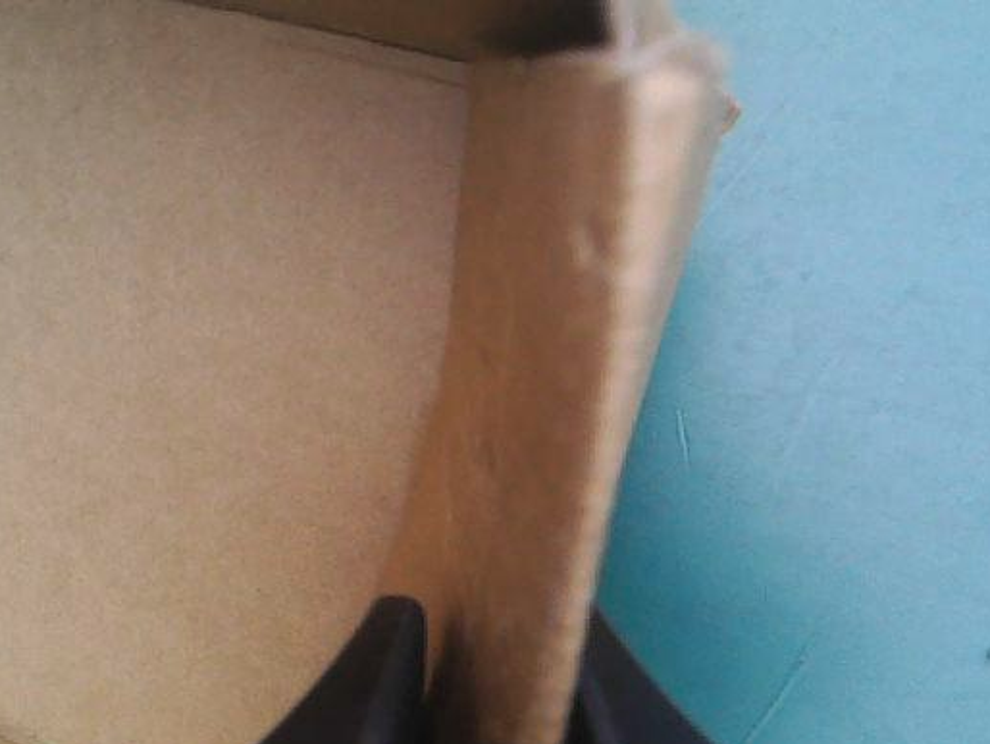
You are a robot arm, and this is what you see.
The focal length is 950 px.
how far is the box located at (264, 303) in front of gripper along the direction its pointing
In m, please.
~0.084 m
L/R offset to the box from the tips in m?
left 0.044 m
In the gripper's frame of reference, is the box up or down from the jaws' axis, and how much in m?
up 0.027 m
